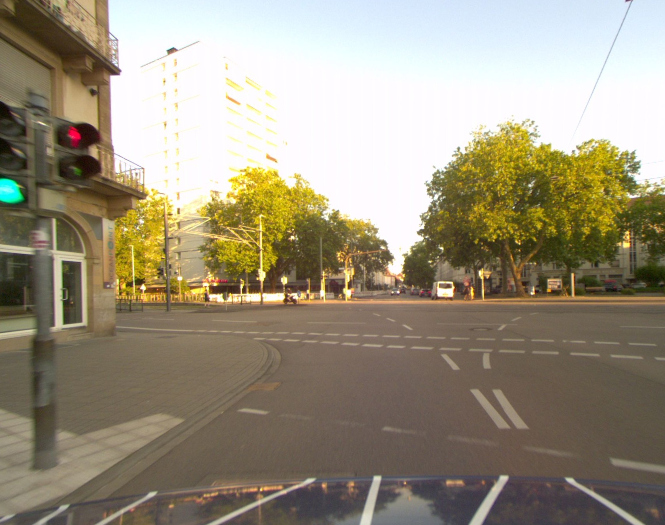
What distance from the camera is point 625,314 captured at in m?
15.0

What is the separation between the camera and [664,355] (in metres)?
7.01

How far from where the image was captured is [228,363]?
28.2 ft

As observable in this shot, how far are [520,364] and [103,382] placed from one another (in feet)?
25.6

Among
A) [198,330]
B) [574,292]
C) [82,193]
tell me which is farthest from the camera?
[574,292]

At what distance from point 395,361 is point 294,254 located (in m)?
59.8

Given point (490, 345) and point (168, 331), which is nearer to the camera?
point (490, 345)

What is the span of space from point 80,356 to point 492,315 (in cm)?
1537

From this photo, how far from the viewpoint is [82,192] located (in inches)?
138

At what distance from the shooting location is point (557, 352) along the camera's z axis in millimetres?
7862

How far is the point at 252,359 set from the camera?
8966mm

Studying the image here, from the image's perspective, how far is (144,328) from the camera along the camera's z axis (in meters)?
19.0

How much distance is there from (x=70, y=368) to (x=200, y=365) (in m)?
2.52

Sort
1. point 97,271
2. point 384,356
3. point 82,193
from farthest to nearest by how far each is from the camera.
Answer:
point 97,271
point 384,356
point 82,193

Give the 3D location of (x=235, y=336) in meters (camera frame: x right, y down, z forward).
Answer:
(-3.49, 2.79, 14.43)

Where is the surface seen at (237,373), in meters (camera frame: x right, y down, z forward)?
(-1.86, 2.25, 7.71)

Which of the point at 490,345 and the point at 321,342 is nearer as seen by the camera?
the point at 490,345

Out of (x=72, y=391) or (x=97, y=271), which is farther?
(x=97, y=271)

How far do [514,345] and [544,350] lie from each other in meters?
0.98

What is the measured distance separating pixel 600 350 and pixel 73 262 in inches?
564

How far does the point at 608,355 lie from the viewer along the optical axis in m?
7.29

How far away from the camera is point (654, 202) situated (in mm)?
55075

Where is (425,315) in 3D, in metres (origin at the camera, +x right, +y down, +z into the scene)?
(4.85, 2.71, 18.52)
